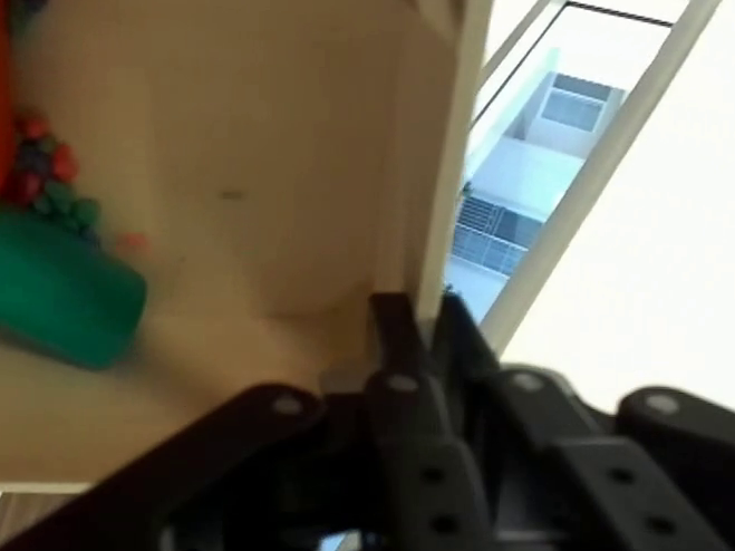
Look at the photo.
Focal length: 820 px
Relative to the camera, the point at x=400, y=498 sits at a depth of 9 cm.
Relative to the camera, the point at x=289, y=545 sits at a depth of 12 cm.
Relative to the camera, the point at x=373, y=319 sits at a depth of 16 cm.
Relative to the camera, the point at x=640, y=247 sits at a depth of 111 cm.
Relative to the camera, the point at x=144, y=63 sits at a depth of 20 cm.
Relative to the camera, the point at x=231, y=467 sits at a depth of 10 cm.
